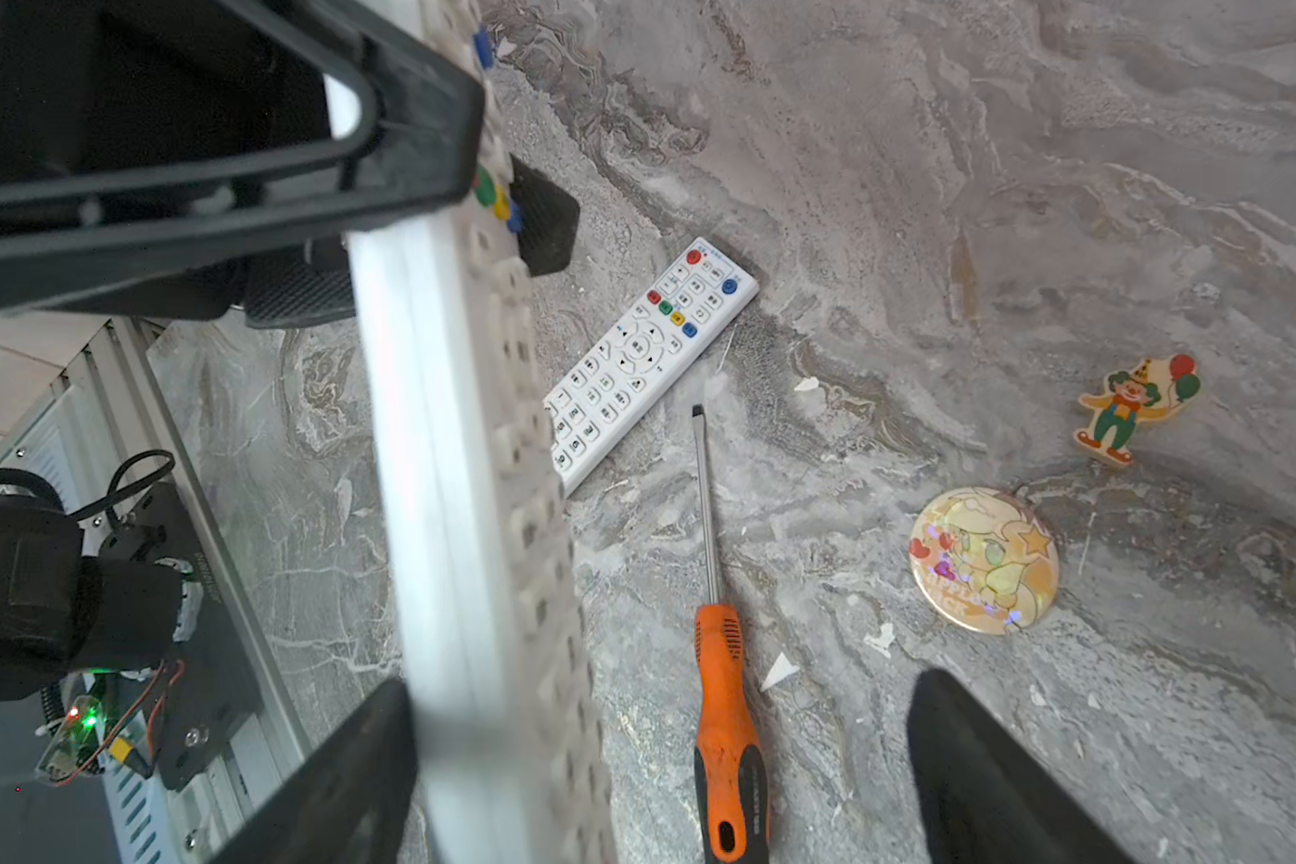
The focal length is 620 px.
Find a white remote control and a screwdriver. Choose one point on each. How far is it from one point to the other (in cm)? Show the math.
White remote control: pixel (702, 290), depth ~ 35.3 cm
Screwdriver: pixel (727, 750), depth ~ 25.7 cm
Difference across the image ~ 18.8 cm
Depth difference = 35.3 - 25.7 = 9.6 cm
Straight-line distance = sqrt(difference across the image**2 + depth difference**2) = sqrt(18.8**2 + 9.6**2) = 21.1 cm
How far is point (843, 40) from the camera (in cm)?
40.4
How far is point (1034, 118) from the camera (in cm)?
33.9
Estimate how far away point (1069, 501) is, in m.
0.271
